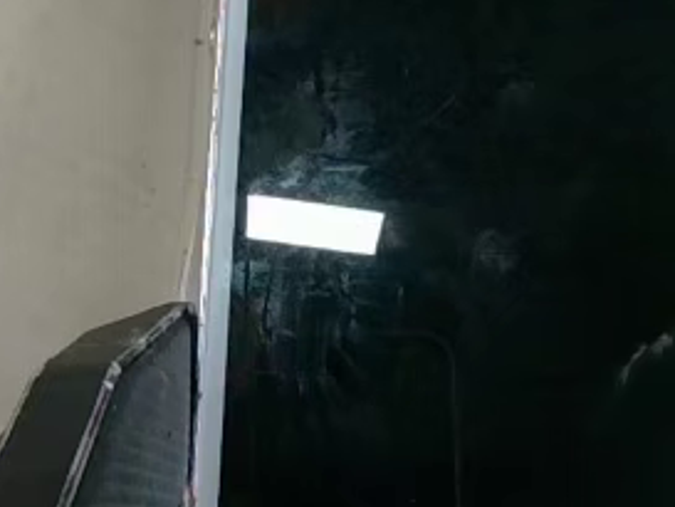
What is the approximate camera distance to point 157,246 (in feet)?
0.388

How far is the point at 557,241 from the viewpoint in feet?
0.330

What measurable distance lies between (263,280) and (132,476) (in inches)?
1.09

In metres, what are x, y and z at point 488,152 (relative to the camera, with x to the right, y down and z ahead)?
(0.016, -0.011, 0.102)

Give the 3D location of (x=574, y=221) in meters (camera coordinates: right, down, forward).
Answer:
(0.025, -0.003, 0.101)

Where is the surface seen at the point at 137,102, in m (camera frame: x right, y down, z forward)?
(-0.024, -0.018, 0.118)

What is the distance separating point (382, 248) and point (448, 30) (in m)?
0.025

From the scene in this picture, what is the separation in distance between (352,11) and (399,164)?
0.059 ft

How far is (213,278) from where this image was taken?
0.331ft

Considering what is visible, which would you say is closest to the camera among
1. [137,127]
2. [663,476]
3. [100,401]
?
[100,401]

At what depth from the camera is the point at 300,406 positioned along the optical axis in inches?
3.83

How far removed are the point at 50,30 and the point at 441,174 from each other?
0.167ft

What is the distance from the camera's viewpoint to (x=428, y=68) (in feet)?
0.342

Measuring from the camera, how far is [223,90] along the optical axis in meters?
0.105

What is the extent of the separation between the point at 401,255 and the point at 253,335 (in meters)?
0.017

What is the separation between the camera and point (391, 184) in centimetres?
10.2

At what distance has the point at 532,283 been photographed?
0.100 metres

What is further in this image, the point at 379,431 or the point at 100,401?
the point at 379,431

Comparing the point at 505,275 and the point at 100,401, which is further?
the point at 505,275

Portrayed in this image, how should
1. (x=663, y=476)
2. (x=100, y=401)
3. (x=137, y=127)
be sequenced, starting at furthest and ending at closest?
(x=137, y=127)
(x=663, y=476)
(x=100, y=401)

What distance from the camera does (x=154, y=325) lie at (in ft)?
0.304
